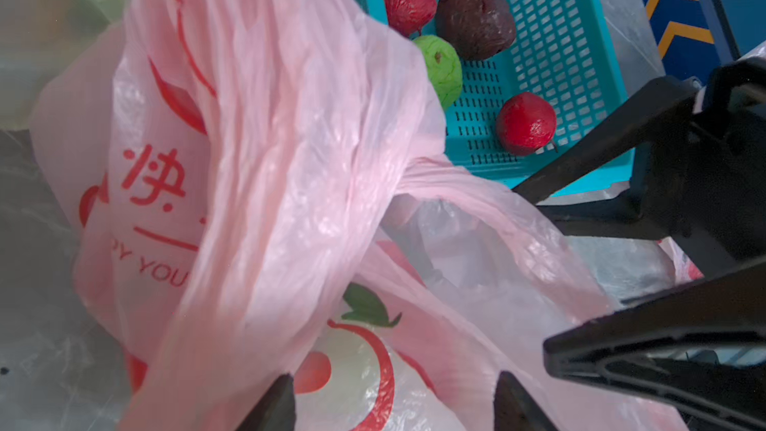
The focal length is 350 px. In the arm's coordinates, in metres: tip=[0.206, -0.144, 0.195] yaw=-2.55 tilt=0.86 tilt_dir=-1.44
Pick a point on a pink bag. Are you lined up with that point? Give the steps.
Pink bag: pixel (237, 319)
Spot straight below the gripper: (284, 336)
Offset right in the picture ~ -0.042 m
Offset up in the picture ~ 0.018 m
Picture right, in the arm's axes = (cos(yaw), sin(yaw)) = (cos(-2.55), sin(-2.55)) = (-0.830, -0.558)
Picture up, in the arm's axes = (-sin(yaw), cos(yaw)) = (0.558, -0.830)
Move = offset right * picture right + offset up * picture up = -0.042 * (-0.830, -0.558) + 0.018 * (0.558, -0.830) = (0.045, 0.008) m
Goal = tip + move = (0.206, -0.144) + (0.045, 0.008) = (0.251, -0.136) m
Length of the move = sqrt(0.045**2 + 0.008**2) = 0.046 m
Lined up (within 0.02 m)? 0.046 >= 0.02, so no
